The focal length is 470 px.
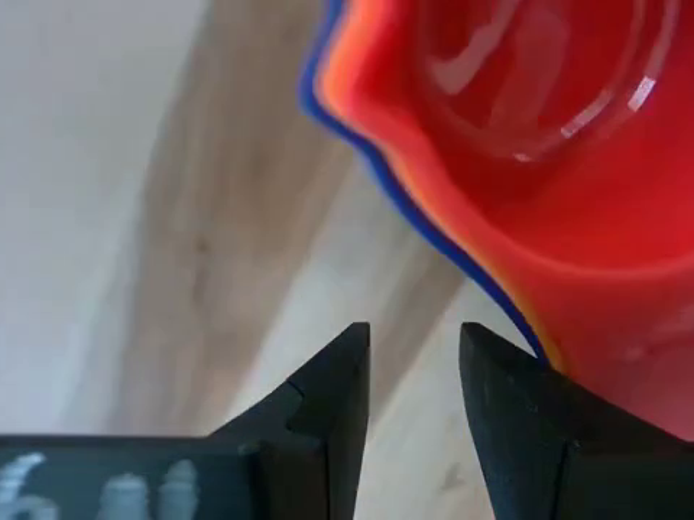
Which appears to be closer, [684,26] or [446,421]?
[684,26]

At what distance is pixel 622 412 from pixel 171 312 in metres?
0.11

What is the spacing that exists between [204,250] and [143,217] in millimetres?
16

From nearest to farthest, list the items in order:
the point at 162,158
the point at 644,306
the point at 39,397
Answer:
1. the point at 644,306
2. the point at 162,158
3. the point at 39,397

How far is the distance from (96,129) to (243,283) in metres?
0.05

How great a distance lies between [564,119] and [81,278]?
0.13 metres

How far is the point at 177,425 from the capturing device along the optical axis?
0.14 metres

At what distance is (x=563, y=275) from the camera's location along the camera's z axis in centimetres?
8.6

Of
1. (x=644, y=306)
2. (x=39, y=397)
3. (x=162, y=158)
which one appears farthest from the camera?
(x=39, y=397)

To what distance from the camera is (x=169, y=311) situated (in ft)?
0.43

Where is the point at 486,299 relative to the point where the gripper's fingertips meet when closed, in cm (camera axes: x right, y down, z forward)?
(2.4, -0.8, 2.9)

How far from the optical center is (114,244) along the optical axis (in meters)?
0.12

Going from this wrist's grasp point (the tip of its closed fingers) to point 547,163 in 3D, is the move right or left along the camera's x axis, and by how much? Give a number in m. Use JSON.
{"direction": "right", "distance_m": 0.033}

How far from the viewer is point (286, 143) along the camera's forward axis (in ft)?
0.38

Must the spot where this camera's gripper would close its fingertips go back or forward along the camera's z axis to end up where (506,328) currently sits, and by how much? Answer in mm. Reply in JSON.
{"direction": "forward", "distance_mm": 33}

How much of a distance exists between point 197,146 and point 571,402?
96 millimetres

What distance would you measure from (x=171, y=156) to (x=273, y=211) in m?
0.03

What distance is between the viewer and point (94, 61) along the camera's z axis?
10.5 centimetres

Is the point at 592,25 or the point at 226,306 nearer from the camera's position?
the point at 592,25

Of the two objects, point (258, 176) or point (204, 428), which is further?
point (204, 428)

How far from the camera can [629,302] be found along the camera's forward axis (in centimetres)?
8.9

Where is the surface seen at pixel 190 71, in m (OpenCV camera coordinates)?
(-0.035, -0.042, 0.107)

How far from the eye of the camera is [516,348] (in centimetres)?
8.9

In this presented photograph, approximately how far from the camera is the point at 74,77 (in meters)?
0.11

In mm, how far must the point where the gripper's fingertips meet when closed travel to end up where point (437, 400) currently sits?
50

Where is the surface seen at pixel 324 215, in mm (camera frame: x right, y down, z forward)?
(-6, -11, 123)

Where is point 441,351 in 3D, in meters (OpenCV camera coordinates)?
(0.029, 0.028, 0.142)
